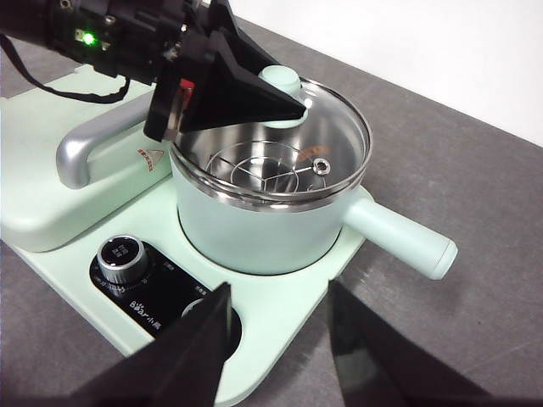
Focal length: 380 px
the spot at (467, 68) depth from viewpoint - 59.2 cm
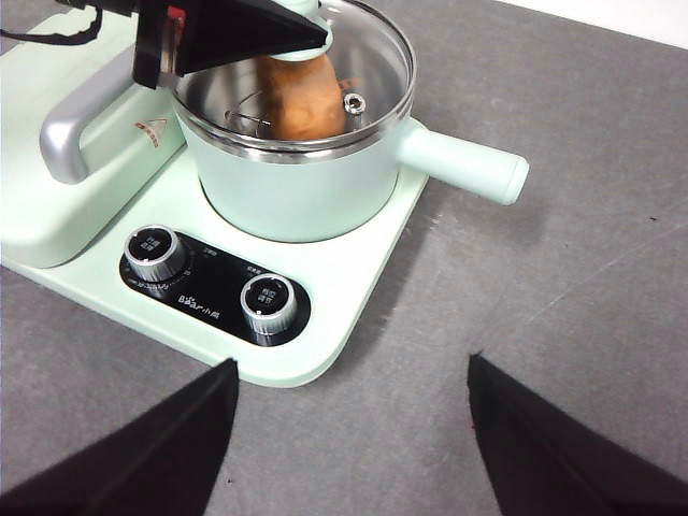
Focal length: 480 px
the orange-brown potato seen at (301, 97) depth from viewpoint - 30.7 cm
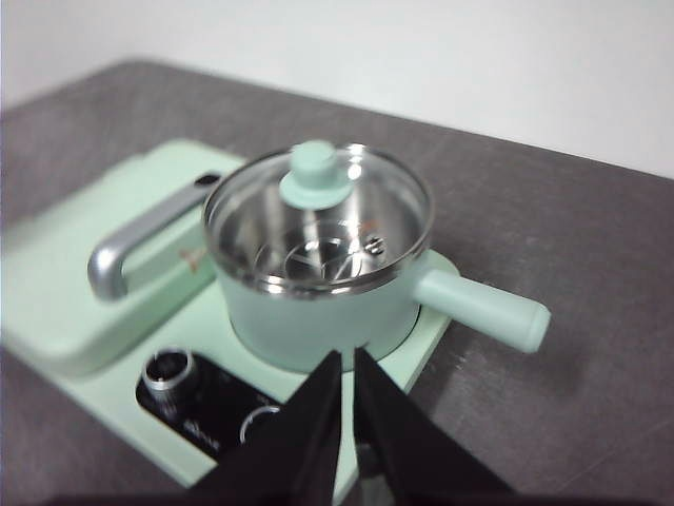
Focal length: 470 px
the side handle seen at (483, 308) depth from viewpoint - 29.5 cm
